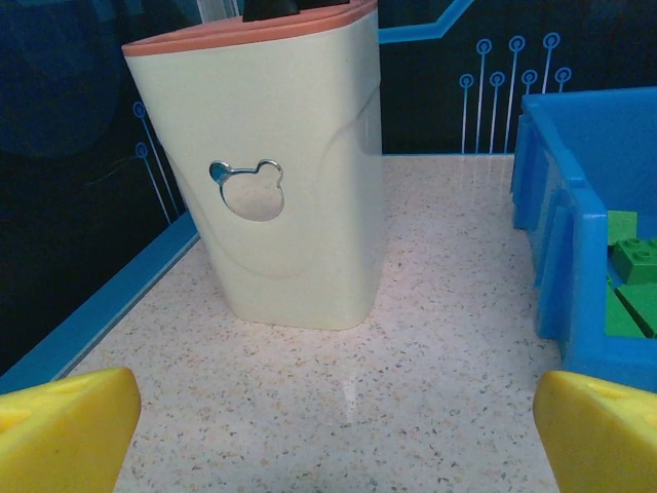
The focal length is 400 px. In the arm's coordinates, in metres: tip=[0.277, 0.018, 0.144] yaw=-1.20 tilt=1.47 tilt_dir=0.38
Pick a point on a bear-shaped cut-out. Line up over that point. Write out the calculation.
Bear-shaped cut-out: pixel (252, 190)
Spot straight below the gripper: below the image
Offset right in the image ≈ -0.052 m
Offset up in the image ≈ 0.158 m
Image right, in the arm's axes = (cos(yaw), sin(yaw)) = (cos(-1.20), sin(-1.20)) = (0.362, -0.932)
Image up, in the arm's axes = (-sin(yaw), cos(yaw)) = (0.932, 0.362)
Move = offset right · image right + offset up · image up = -0.052 · (0.362, -0.932) + 0.158 · (0.932, 0.362) = (0.128, 0.106) m
Target = tip + move = (0.277, 0.018) + (0.128, 0.106) = (0.405, 0.124) m
Distance to move = √(0.128² + 0.106²) = 0.166 m
Lined up before the move (within 0.02 m)? 0.166 ≥ 0.02, so no
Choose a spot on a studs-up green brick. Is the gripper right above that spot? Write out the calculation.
Studs-up green brick: pixel (634, 256)
Spot straight below the gripper: below the image
Offset right in the image ≈ 0.204 m
Offset up in the image ≈ 0.178 m
Image right, in the arm's axes = (cos(yaw), sin(yaw)) = (cos(-1.20), sin(-1.20)) = (0.362, -0.932)
Image up, in the arm's axes = (-sin(yaw), cos(yaw)) = (0.932, 0.362)
Move = offset right · image right + offset up · image up = 0.204 · (0.362, -0.932) + 0.178 · (0.932, 0.362) = (0.240, -0.126) m
Target = tip + move = (0.277, 0.018) + (0.240, -0.126) = (0.517, -0.108) m
Distance to move = √(0.240² + (-0.126)²) = 0.271 m
Lined up (within 0.02 m)? 0.271 ≥ 0.02, so no
